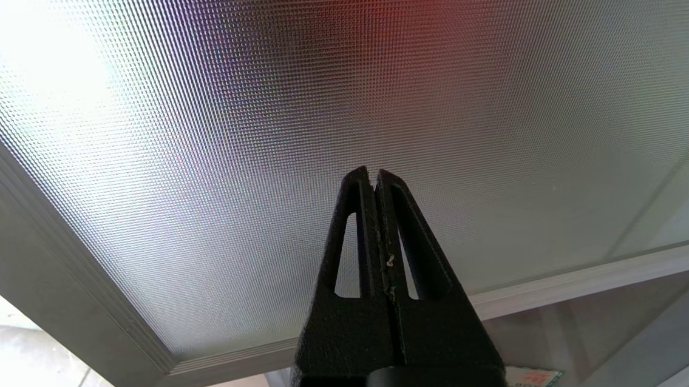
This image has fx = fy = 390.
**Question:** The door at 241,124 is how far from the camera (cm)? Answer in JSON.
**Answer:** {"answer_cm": 26}

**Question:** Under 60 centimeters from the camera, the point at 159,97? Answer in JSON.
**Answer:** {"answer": true}

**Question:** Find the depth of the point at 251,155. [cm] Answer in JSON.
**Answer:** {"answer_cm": 27}

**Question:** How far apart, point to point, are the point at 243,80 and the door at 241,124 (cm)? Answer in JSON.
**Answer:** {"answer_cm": 3}

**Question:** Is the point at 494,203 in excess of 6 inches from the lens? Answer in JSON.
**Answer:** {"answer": true}

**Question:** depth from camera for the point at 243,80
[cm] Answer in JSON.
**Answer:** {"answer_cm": 24}

